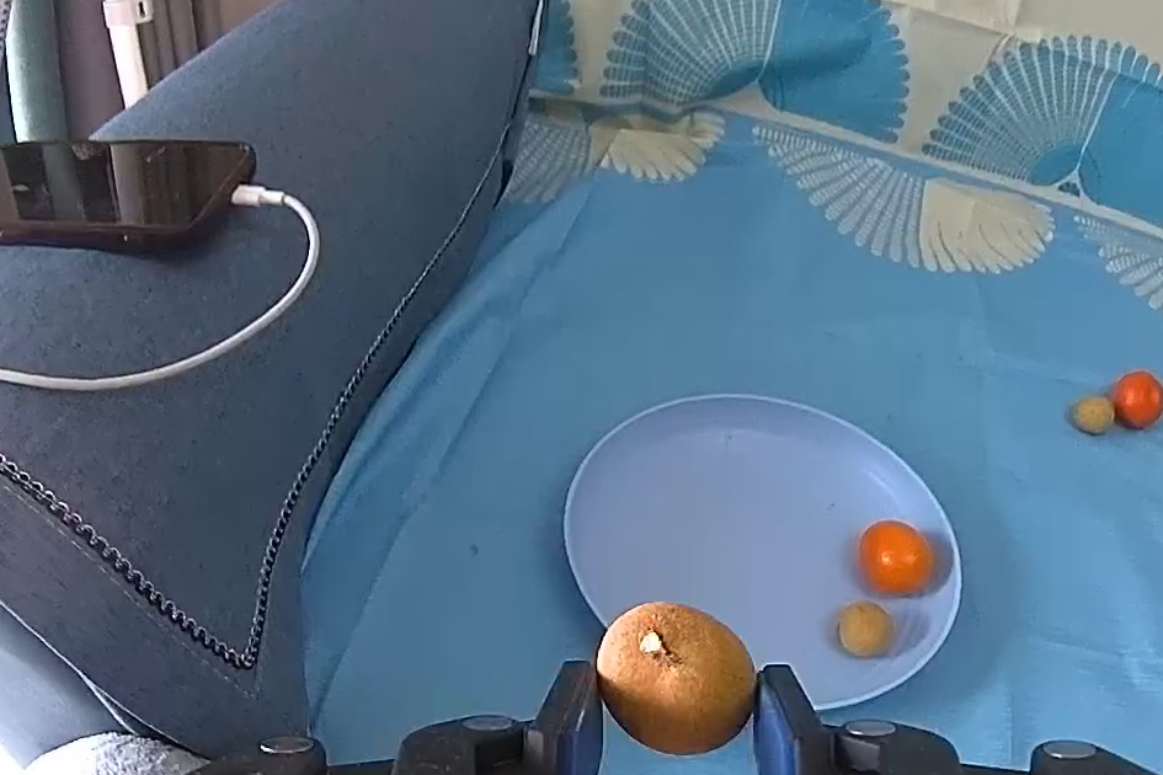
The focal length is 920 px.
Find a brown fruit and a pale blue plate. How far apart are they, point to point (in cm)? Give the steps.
Brown fruit: at (677, 677), depth ≈ 13.3 cm
Pale blue plate: at (731, 511), depth ≈ 47.0 cm
Offset in the image plane ≈ 2.7 cm
Depth offset = 47.0 - 13.3 = 33.7 cm
Straight-line distance = sqrt(offset in the image plane^2 + depth offset^2) = sqrt(2.7^2 + 33.7^2) = 33.8 cm
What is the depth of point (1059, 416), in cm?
56.9
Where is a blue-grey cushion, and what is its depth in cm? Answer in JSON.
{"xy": [116, 544], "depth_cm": 27.0}
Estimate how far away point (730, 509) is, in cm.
47.1
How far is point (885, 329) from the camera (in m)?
0.605
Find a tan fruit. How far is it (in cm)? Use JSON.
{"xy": [862, 621], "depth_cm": 41.4}
